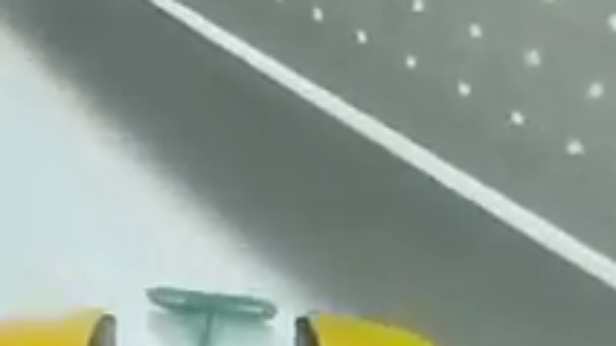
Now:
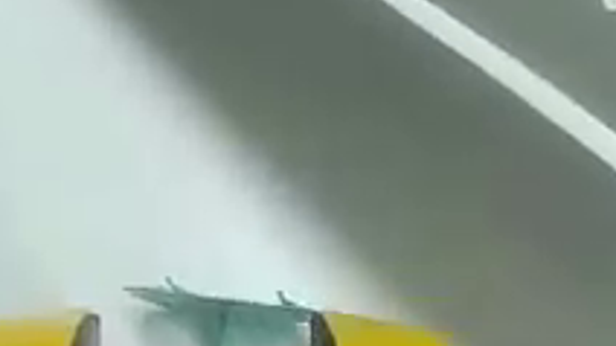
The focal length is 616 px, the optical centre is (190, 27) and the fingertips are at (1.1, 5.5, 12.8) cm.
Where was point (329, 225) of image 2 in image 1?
[306, 281]
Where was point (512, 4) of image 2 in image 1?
[458, 125]
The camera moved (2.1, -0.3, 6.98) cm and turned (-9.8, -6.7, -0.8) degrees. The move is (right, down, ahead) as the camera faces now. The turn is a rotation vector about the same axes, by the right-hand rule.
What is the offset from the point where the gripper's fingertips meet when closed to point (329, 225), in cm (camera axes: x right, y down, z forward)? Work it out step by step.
In image 1: (306, 281)
Lens distortion: too large to triangulate
Depth: about 15.2 cm
Right of the camera: about 3.6 cm
Down from the camera: about 5.2 cm
From the fingertips = (right, down, depth) - fingertips = (3.6, 5.2, 15.2) - (1.1, 5.5, 12.8) = (2.5, -0.3, 2.4) cm
Between the fingers? no
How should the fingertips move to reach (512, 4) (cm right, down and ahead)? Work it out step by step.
In image 1: (458, 125)
Lens distortion: too large to triangulate
Depth: about 16.4 cm
Right of the camera: about 9.5 cm
Down from the camera: about -0.7 cm
From the fingertips = (right, down, depth) - fingertips = (9.5, -0.7, 16.4) - (1.1, 5.5, 12.8) = (8.4, -6.2, 3.6) cm
Between the fingers? no
